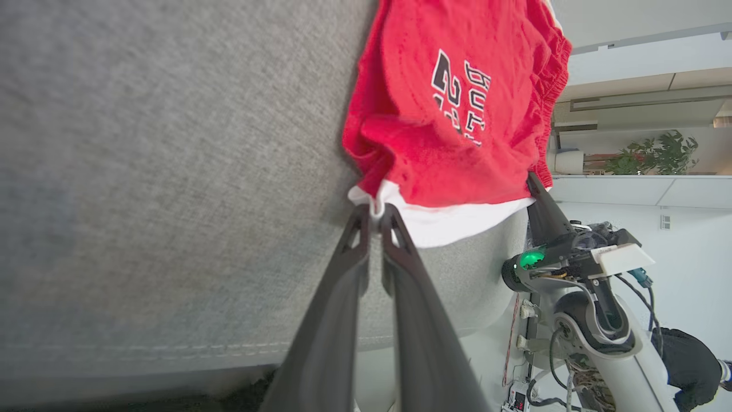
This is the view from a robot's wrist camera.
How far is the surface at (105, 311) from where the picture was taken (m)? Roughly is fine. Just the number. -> 0.07
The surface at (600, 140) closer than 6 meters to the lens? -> yes
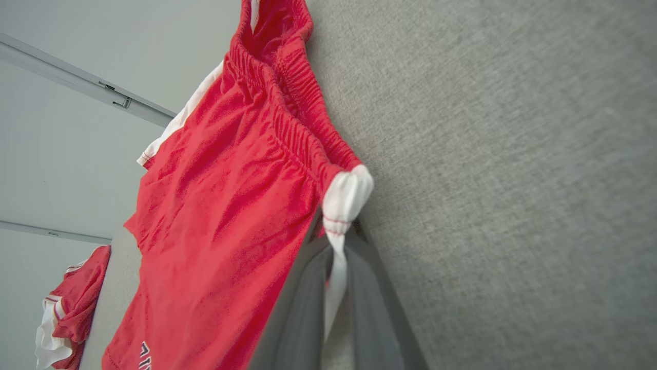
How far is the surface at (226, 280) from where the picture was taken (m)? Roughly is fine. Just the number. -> 0.12
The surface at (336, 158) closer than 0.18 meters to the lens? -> yes
